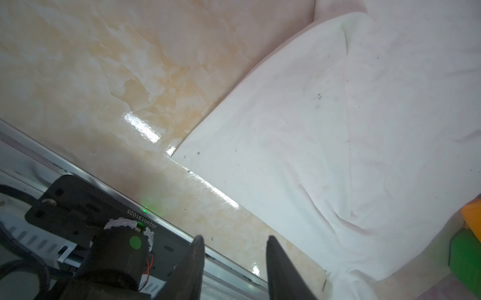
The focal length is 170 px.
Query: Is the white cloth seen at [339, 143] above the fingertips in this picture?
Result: Yes
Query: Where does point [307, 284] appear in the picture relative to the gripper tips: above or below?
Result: Below
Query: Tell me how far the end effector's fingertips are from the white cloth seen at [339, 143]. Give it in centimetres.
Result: Roughly 23.5 cm
